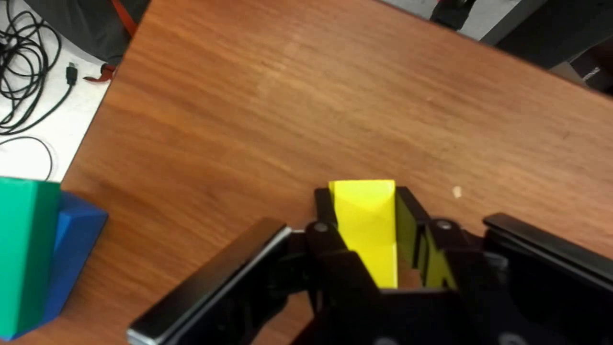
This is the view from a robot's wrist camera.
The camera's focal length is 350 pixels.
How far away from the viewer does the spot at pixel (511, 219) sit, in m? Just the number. 0.131
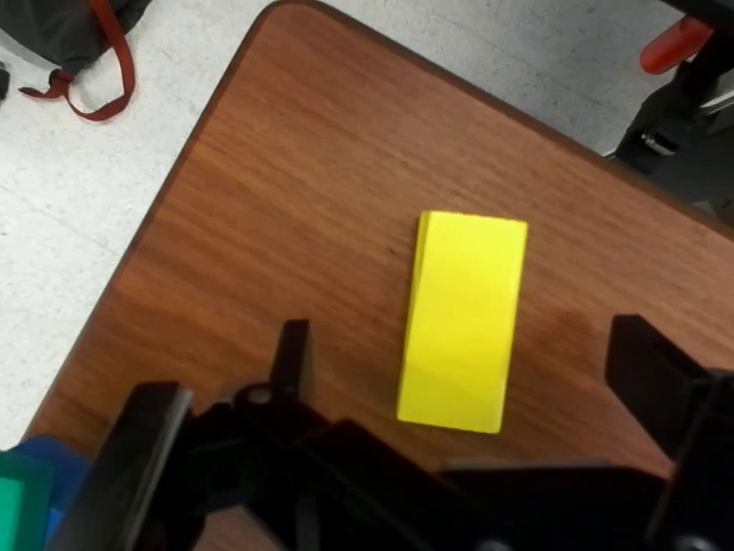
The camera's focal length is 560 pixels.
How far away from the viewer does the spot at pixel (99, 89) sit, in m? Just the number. 0.938
